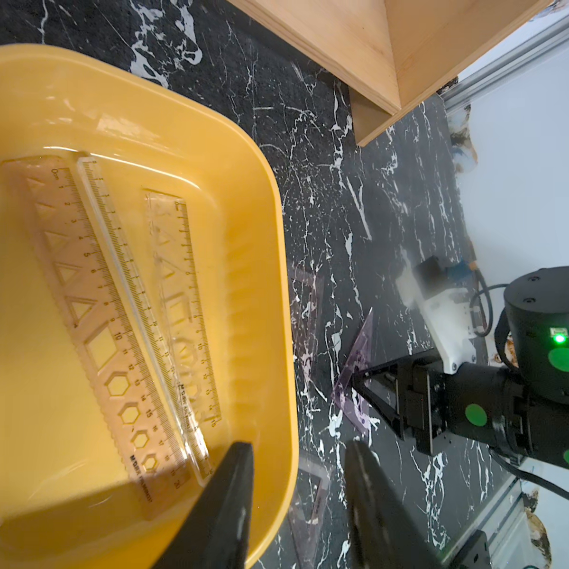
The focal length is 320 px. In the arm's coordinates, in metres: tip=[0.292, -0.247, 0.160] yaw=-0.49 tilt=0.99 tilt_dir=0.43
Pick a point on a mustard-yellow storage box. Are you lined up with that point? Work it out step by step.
Mustard-yellow storage box: at (103, 79)
Spot straight below the gripper: (142, 411)
Error right in the image ≈ -0.056 m
Error up in the image ≈ 0.157 m
Image right, in the arm's axes = (cos(yaw), sin(yaw)) = (cos(-0.49), sin(-0.49)) = (0.882, -0.471)
Image up, in the arm's axes = (-sin(yaw), cos(yaw)) = (0.471, 0.882)
Move = error right * image right + error up * image up = -0.056 * (0.882, -0.471) + 0.157 * (0.471, 0.882) = (0.025, 0.165) m
Goal = tip + move = (0.292, -0.247) + (0.025, 0.165) = (0.317, -0.082) m
Length of the move = sqrt(0.025^2 + 0.165^2) = 0.167 m
Lined up (within 0.02 m)? 0.167 >= 0.02, so no
